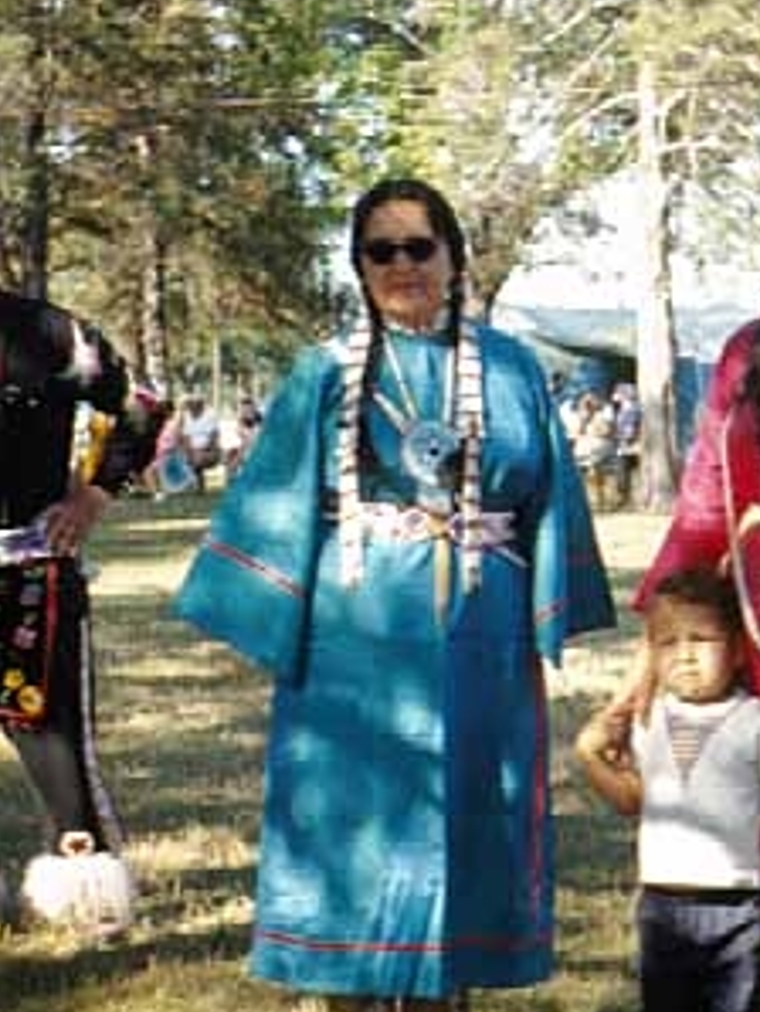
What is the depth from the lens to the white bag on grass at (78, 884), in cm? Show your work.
Edge pixels: (21, 888), (134, 888)
True size across the line of sight ≈ 26.2 cm
Size in pixels = 134 - 21 = 113 px
Focal length ≈ 2750 px
Depth = focal length · true size / size in pixels = 2750 · 26.2 / 113 = 637.6 cm
